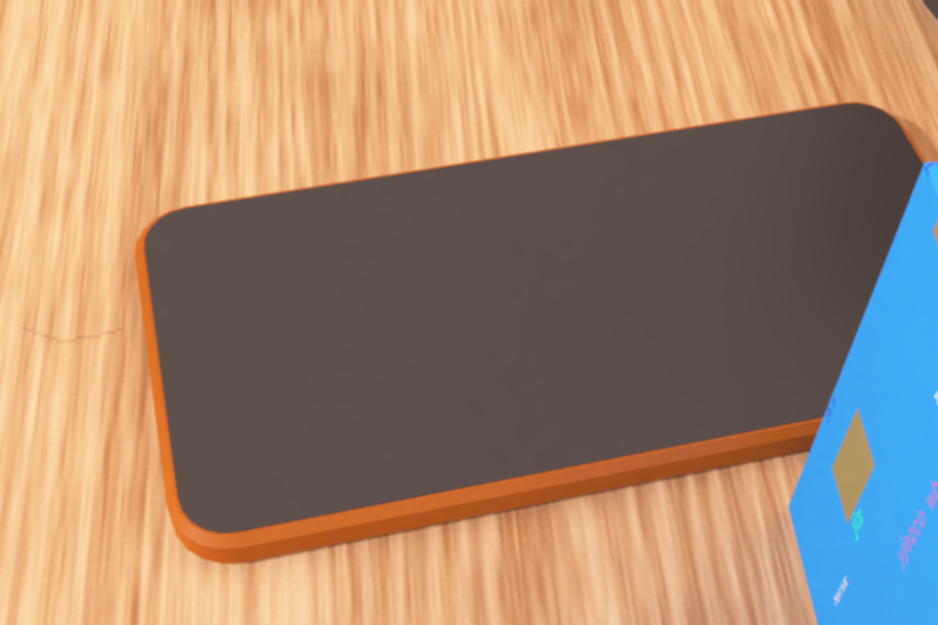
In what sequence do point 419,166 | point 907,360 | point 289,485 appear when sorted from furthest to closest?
point 419,166 > point 289,485 > point 907,360

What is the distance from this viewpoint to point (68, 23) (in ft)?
1.03

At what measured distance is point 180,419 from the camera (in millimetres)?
242

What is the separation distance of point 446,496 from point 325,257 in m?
0.06

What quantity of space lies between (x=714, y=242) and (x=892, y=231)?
0.113ft

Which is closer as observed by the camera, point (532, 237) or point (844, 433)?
point (844, 433)

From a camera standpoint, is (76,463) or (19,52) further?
(19,52)

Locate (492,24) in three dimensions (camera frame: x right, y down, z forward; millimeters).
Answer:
(5, -64, 318)

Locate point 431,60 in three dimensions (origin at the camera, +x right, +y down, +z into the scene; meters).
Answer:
(-0.008, -0.055, 0.311)

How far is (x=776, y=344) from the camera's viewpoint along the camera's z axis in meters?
0.26

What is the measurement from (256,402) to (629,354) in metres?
0.07

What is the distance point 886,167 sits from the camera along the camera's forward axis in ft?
0.93

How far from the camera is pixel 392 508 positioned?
233 millimetres

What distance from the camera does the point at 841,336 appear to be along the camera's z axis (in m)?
0.26

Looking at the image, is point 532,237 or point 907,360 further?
point 532,237

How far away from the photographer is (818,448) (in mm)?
225

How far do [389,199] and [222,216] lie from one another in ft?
0.10

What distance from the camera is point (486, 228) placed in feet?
0.89

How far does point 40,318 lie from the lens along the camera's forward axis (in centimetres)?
26.5

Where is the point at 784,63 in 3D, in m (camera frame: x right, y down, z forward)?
(0.069, -0.055, 0.312)

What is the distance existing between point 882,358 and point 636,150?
3.94 inches

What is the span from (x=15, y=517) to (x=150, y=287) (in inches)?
1.87

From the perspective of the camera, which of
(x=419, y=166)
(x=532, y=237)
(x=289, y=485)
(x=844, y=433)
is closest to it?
(x=844, y=433)
